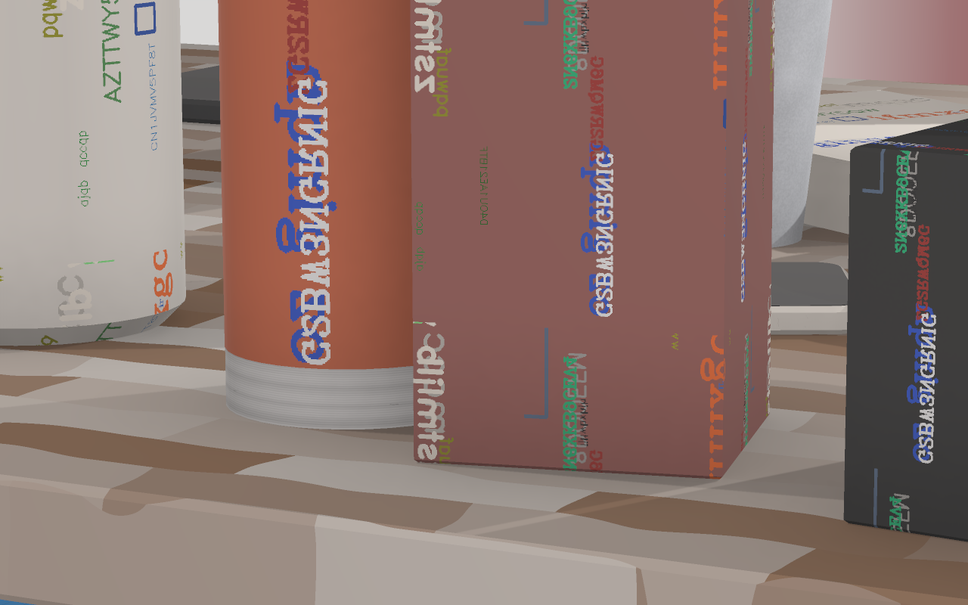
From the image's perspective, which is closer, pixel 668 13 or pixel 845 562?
pixel 845 562

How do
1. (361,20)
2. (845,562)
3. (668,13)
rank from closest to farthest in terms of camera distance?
(845,562)
(668,13)
(361,20)

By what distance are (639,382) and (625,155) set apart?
0.05 metres

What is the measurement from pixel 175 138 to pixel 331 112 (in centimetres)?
14.3

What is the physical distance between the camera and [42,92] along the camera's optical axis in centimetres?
85.6

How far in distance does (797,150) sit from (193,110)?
0.39 m

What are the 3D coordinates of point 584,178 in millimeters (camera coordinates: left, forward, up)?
(-23, 715, 28)

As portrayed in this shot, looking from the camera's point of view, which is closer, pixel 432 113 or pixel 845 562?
pixel 845 562

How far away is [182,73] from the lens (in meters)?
1.43

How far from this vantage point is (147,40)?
0.87 meters

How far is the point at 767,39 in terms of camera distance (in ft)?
2.48

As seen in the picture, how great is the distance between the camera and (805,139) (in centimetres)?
102.6

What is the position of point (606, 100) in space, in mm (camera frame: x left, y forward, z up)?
(-27, 711, 45)

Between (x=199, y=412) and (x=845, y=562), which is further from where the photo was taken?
(x=199, y=412)

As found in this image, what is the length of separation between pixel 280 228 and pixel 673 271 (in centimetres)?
10.7

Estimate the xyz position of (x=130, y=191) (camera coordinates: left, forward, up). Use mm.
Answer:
(98, 874, 31)

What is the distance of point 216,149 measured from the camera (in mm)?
1259

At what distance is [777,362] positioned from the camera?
84.9 centimetres

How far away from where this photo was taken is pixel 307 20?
755mm

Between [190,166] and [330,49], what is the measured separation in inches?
18.23

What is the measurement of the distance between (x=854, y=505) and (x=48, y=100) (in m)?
0.28

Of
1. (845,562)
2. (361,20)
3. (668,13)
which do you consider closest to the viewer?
(845,562)

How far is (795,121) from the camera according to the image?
1.02 m
